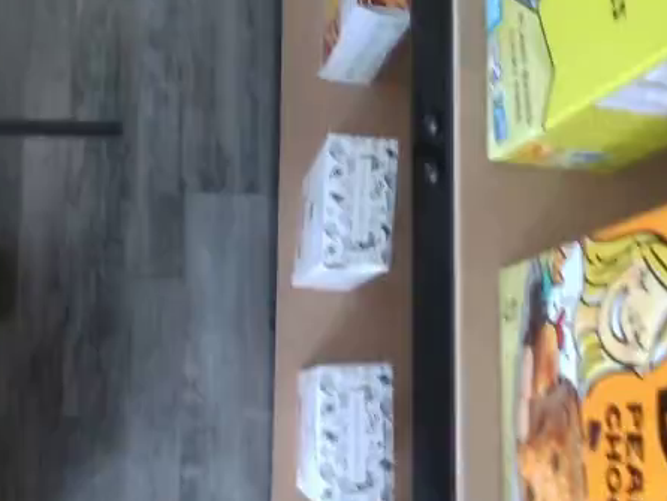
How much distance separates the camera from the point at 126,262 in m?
1.02

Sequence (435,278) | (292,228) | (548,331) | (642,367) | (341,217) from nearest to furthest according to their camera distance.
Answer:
(642,367) < (548,331) < (435,278) < (341,217) < (292,228)

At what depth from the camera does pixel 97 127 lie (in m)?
1.04

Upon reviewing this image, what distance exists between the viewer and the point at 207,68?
1.07 m

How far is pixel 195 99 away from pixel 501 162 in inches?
30.66

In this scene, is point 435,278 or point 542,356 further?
point 435,278

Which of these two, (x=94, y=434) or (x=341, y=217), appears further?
(x=94, y=434)

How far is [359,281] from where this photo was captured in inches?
35.00

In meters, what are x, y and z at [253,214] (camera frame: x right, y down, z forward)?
(-0.093, -0.042, 1.052)

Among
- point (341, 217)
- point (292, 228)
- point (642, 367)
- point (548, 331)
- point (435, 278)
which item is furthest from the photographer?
point (292, 228)

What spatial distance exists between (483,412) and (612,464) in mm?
96

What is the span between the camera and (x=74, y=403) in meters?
0.98

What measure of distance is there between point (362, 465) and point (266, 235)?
0.36m

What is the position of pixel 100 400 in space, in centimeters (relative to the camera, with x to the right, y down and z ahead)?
(-24.9, 16.1, 98.9)

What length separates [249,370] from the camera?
3.350 feet

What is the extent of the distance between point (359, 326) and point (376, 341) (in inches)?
0.96

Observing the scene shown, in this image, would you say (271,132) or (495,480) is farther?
(271,132)

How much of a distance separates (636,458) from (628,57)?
0.340 feet

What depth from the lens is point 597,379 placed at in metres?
0.23

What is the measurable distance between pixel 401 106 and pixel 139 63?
0.31 meters

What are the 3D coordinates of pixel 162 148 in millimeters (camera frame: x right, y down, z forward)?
(-195, -116, 1045)

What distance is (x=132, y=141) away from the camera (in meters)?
1.04

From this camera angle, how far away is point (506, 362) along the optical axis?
0.31 m
